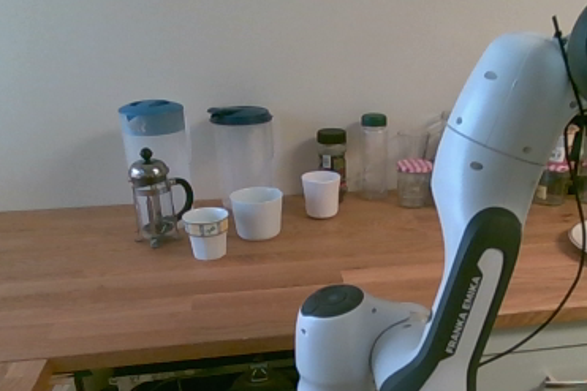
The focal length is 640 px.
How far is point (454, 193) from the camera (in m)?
0.60
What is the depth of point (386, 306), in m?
0.71
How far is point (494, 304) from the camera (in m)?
0.60
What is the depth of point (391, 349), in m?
0.68
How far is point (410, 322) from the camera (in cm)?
71.1
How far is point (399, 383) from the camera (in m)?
0.62
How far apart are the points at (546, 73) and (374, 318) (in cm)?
30.4
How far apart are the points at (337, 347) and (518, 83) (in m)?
0.32
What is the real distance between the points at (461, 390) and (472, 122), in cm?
25.7
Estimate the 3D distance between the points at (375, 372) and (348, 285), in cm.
10.4
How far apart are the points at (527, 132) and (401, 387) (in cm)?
26.8
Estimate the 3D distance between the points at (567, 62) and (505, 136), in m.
0.08
